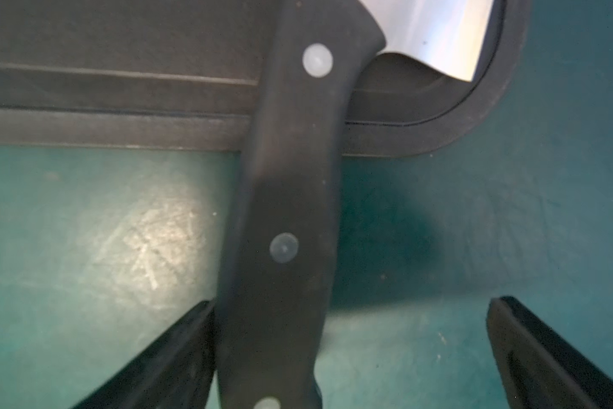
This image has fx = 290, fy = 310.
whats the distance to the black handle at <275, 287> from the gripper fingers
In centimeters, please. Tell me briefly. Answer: My estimate: 3.6 cm.
